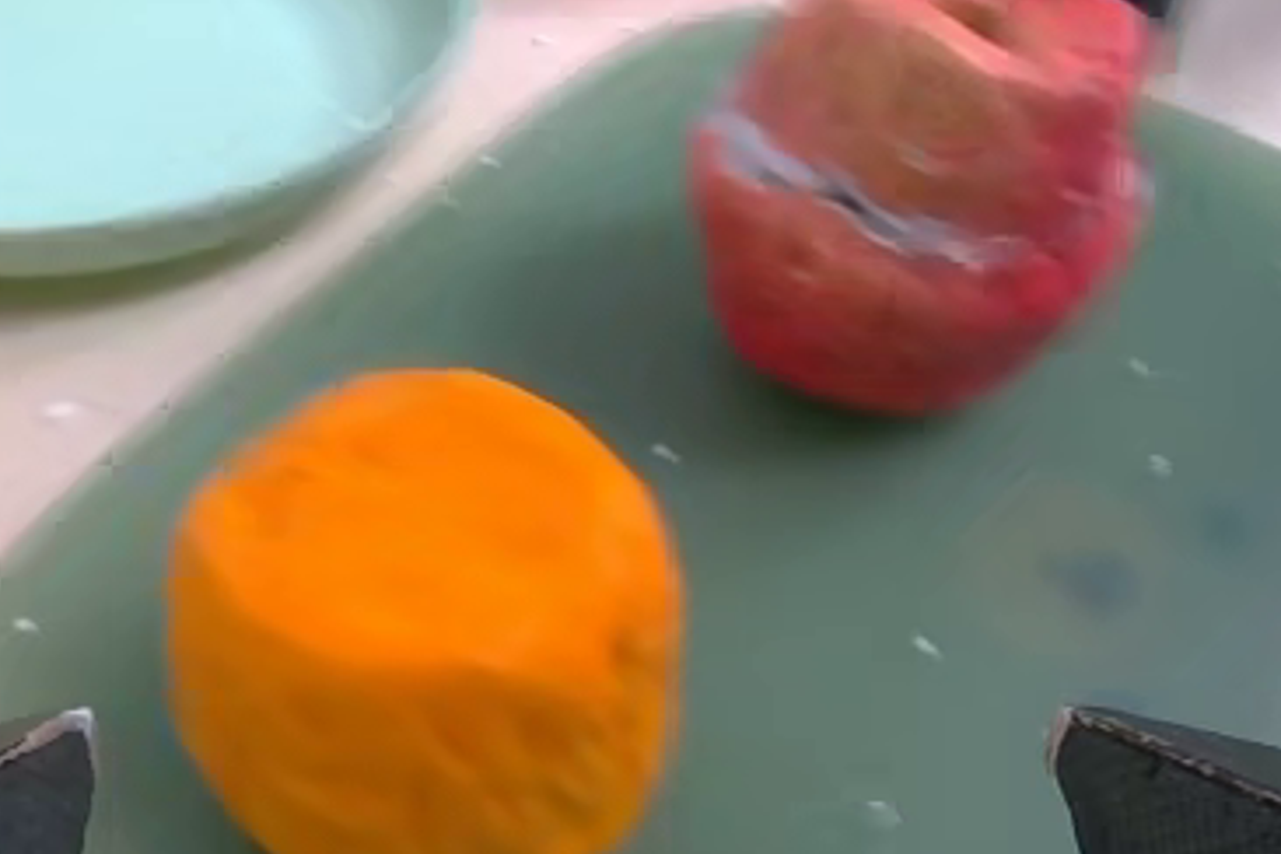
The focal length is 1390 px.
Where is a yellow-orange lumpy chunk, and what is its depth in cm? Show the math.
Location: (428, 582)
Endpoints: (169, 647), (680, 647)
Size in the image = 680 - 169 = 511 px
Actual size ~ 6.2 cm
Depth = focal length * actual size / size in the image = 1390 * 6.2 / 511 = 16.9 cm
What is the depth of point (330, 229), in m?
0.288
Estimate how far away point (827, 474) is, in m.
0.245
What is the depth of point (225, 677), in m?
0.160
